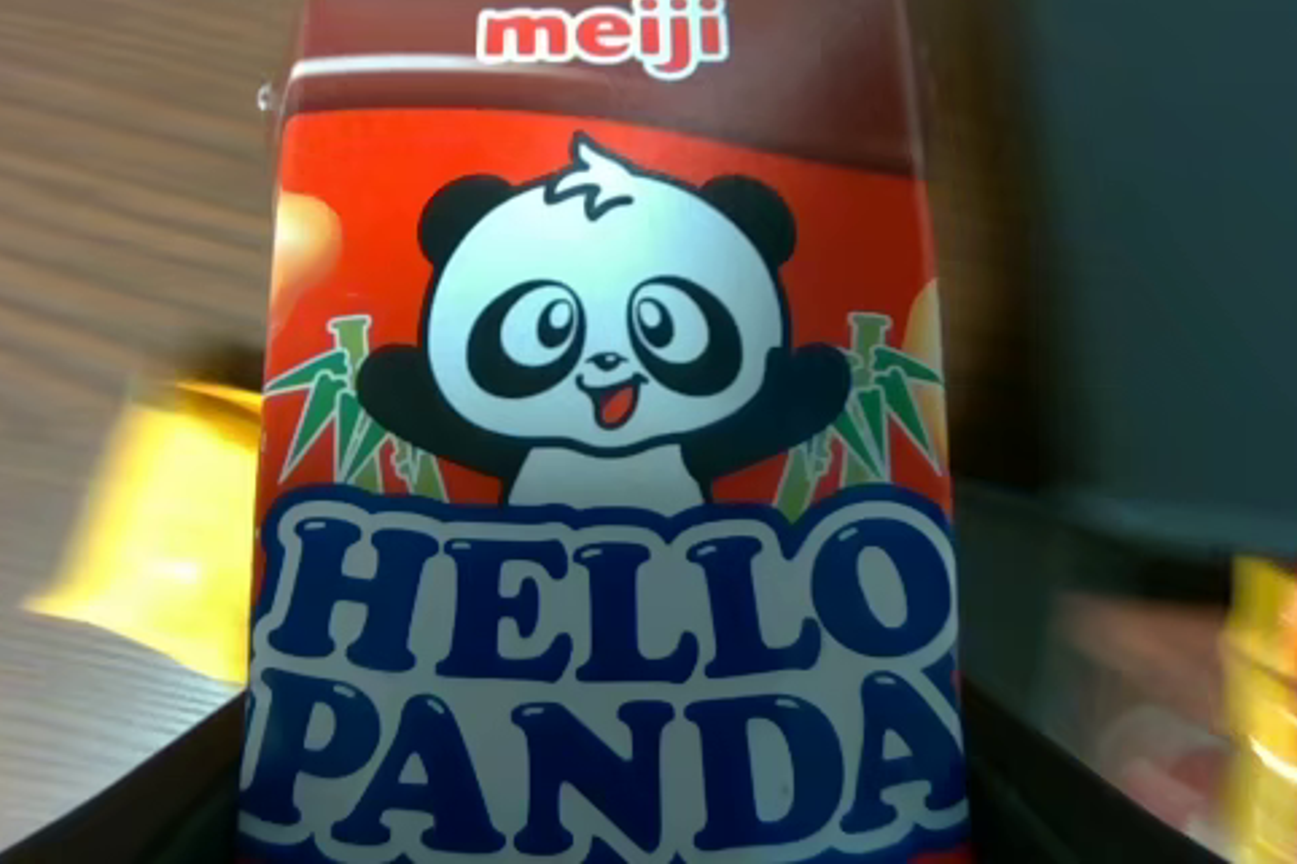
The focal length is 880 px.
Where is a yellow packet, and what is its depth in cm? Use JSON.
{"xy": [154, 580], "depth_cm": 20.4}
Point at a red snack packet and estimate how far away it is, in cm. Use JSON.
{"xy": [609, 606], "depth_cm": 6.4}
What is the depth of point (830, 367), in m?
0.068
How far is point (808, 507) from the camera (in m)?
0.066
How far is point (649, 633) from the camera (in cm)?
6.3
